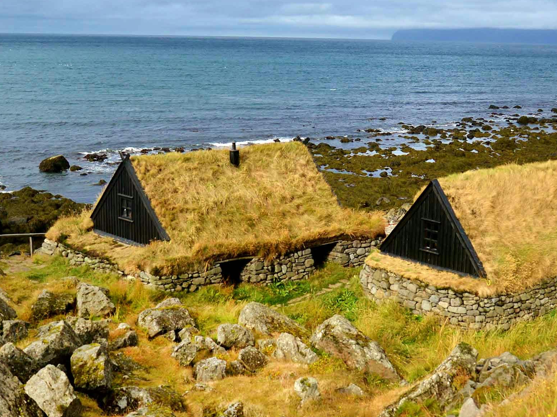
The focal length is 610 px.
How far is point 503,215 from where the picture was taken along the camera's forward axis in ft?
64.3

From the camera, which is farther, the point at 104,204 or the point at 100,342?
the point at 104,204

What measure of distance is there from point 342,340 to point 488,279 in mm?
5843

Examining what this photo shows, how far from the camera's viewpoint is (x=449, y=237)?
1869 cm

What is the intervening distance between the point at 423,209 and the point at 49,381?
12.7m

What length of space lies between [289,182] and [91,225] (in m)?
8.26

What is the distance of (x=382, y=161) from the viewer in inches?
2015

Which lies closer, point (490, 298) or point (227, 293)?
point (490, 298)

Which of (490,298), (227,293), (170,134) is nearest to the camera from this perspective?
(490,298)

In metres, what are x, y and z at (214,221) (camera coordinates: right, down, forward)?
(-2.34, 0.49, 22.45)

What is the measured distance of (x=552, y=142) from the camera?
59085mm

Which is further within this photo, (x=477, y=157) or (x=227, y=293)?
(x=477, y=157)

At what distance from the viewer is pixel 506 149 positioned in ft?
184

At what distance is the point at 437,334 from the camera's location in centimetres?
1729

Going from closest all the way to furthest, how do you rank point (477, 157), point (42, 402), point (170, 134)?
point (42, 402) < point (477, 157) < point (170, 134)

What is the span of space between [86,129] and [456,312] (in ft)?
191

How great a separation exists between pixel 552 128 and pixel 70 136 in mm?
52217

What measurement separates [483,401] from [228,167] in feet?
55.2

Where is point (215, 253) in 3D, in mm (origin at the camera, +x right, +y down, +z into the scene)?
(-2215, 1579, 21454)

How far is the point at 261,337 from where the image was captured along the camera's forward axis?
51.3ft

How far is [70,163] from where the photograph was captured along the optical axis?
2117 inches

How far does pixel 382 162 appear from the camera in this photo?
5071 cm

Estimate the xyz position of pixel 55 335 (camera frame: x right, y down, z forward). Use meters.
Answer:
(-4.46, 2.54, 12.30)
